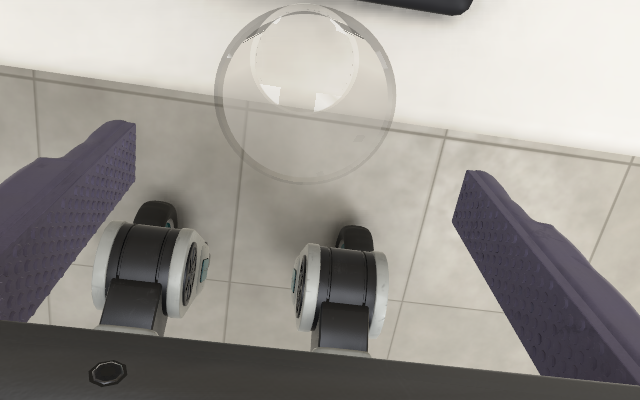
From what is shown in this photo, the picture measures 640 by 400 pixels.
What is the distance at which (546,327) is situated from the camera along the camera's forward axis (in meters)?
0.137

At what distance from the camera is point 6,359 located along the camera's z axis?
68 mm

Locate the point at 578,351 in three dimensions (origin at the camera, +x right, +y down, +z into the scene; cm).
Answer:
(6.0, 3.5, 12.2)

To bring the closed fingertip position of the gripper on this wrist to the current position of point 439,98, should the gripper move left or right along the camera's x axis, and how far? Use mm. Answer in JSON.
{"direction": "right", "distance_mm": 69}

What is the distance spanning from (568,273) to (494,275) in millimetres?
34

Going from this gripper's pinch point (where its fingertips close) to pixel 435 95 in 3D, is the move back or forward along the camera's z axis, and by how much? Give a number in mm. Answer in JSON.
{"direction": "forward", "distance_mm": 63}

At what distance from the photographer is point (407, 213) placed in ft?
3.689

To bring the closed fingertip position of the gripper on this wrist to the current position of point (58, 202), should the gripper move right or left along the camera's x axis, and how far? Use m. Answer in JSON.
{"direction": "left", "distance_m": 0.060}

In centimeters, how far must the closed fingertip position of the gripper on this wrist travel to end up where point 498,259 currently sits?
8.1

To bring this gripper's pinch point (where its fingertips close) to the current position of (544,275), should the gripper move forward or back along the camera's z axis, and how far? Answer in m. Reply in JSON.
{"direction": "back", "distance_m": 0.067}

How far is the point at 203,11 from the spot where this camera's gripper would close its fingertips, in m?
0.103

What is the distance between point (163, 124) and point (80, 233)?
0.923m

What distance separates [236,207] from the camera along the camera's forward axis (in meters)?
1.106

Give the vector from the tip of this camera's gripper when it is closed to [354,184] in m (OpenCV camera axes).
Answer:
(0.079, -0.022, 0.885)

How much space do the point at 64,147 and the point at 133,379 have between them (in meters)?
1.094

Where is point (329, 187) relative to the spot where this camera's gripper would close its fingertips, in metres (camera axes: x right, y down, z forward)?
(0.027, -0.016, 0.886)

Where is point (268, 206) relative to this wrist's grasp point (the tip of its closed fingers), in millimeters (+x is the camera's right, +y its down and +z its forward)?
(-102, 24, 900)

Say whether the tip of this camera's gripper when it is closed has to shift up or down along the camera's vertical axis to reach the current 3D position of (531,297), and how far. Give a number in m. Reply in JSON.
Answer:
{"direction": "down", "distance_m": 0.037}

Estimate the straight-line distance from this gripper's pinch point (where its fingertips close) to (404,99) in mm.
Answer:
92

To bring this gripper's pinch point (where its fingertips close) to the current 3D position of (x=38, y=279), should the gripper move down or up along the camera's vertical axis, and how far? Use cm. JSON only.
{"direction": "down", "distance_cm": 2.9}
